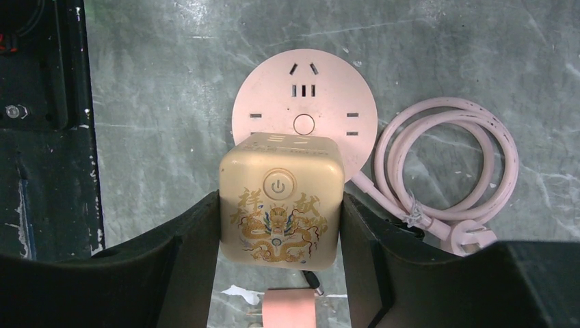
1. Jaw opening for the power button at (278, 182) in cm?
Approximately 1.3 cm
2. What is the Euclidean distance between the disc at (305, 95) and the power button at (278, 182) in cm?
Approximately 9.1 cm
